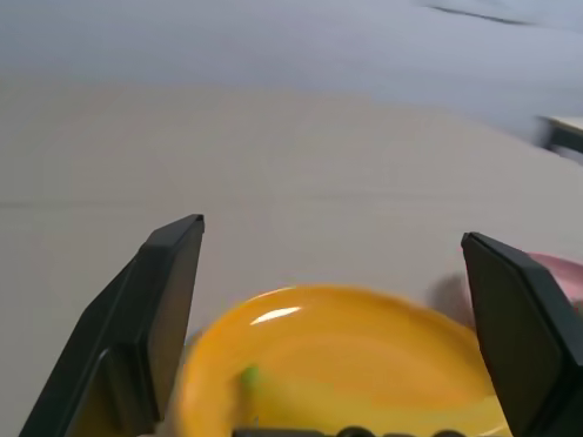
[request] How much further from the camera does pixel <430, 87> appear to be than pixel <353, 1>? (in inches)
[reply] Just about 7.0 in.
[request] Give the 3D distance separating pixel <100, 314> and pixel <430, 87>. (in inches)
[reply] Looks like 51.6 in.
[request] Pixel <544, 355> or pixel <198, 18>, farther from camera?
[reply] Pixel <198, 18> is the more distant one.
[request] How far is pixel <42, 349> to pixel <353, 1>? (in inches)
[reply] About 41.3 in.
